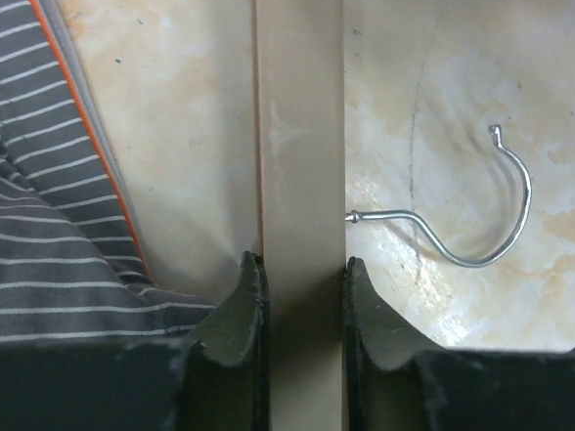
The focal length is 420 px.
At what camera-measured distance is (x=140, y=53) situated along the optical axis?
0.157m

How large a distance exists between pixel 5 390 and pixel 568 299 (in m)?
0.195

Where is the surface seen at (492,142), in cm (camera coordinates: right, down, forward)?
(8.4, -3.0, 16.8)

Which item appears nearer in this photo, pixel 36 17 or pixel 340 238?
pixel 340 238

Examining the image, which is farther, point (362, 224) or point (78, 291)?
point (362, 224)

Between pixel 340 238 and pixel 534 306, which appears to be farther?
pixel 534 306

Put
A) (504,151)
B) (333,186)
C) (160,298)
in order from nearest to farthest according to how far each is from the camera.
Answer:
(333,186), (160,298), (504,151)

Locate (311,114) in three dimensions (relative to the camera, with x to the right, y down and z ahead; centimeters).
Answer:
(0.7, -3.0, 12.4)

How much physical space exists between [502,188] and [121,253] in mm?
149

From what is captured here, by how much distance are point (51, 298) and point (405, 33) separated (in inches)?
6.25

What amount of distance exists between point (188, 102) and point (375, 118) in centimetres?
7.1

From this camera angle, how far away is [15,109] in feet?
0.497

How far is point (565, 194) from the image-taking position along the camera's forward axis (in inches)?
6.69

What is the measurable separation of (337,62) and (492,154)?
0.085 meters

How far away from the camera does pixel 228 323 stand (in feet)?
0.289

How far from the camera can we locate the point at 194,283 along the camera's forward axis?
155 millimetres

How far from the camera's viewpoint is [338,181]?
5.00 inches

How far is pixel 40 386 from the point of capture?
0.033 metres

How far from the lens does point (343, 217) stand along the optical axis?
5.07 inches

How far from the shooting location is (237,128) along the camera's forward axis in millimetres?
159

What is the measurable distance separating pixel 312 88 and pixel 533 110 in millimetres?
107

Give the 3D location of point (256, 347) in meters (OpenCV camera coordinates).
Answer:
(-0.006, 0.025, 0.082)

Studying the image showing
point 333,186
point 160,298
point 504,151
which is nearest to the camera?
point 333,186
